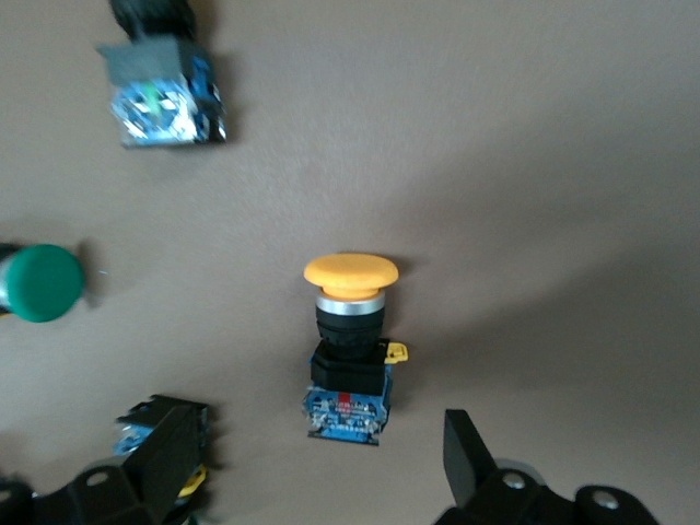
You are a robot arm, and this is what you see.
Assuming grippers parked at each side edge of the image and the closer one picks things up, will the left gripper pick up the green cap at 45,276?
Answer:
yes
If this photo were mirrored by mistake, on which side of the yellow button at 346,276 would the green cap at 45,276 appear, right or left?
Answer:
right
